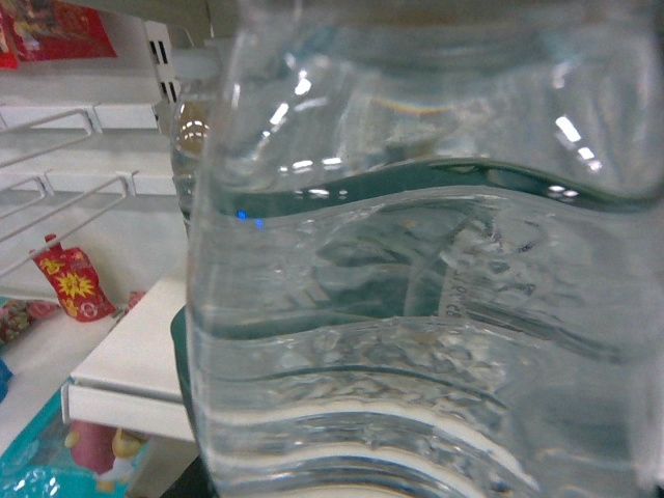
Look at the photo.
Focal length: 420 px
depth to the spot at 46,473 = 18.9 in.
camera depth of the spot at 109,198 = 25.9 in.
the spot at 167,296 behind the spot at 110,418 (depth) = 3.7 in.
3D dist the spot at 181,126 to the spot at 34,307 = 25.9 in.
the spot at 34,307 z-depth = 29.2 in.
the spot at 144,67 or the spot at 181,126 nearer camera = The spot at 181,126.
